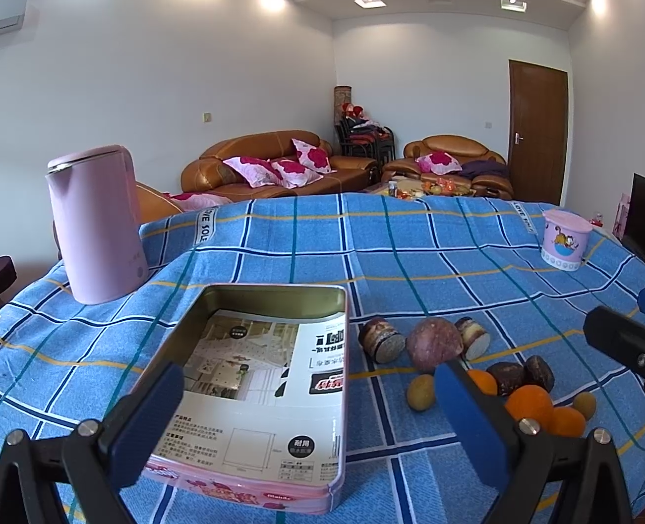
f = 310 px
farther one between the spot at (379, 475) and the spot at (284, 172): spot at (284, 172)
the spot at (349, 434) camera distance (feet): 0.6
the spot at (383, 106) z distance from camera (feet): 13.1
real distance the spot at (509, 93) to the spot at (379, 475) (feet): 15.0
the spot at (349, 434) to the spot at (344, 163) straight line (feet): 11.6
